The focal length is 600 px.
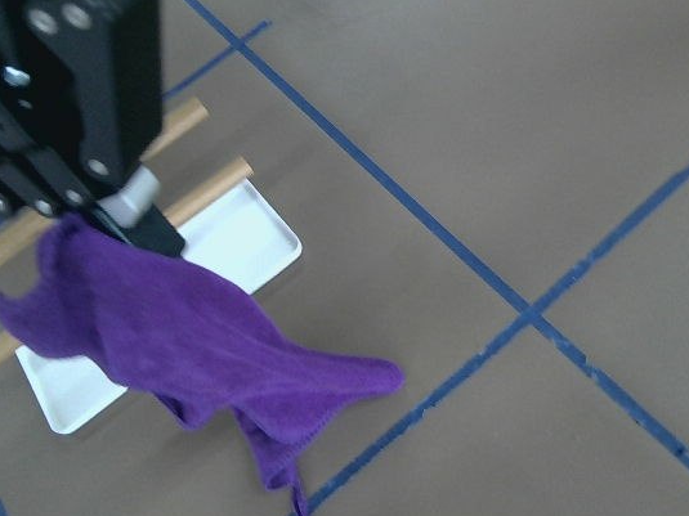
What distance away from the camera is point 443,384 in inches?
16.72

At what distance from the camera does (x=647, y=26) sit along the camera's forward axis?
0.519 m

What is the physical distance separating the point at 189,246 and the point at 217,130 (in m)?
0.123

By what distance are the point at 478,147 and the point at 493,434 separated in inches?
9.27

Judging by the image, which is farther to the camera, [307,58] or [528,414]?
[307,58]

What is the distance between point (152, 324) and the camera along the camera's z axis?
0.790 ft

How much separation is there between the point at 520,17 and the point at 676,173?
206 millimetres

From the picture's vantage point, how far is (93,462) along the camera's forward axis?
1.490 feet

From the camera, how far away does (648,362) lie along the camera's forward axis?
0.402m

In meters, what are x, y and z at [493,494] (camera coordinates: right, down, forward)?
(0.098, 0.155, 0.387)

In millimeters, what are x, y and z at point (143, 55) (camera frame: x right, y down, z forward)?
(-60, -61, 180)

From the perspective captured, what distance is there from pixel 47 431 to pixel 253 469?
0.178 metres

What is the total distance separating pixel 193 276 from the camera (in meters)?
0.257

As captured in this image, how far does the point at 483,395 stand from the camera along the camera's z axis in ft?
1.362

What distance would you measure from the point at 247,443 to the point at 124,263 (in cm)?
24.1

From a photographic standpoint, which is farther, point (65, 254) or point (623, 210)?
point (623, 210)

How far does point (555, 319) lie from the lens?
42.8cm

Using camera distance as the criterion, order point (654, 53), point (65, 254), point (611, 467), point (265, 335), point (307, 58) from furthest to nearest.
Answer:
point (307, 58) > point (654, 53) > point (611, 467) > point (265, 335) > point (65, 254)

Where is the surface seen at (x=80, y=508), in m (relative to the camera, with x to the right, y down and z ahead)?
(-0.196, 0.186, 0.441)

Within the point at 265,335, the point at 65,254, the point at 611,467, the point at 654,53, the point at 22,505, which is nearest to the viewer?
the point at 65,254

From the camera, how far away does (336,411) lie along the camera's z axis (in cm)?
42.8

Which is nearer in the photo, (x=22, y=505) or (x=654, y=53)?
(x=22, y=505)

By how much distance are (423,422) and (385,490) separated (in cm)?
5.2
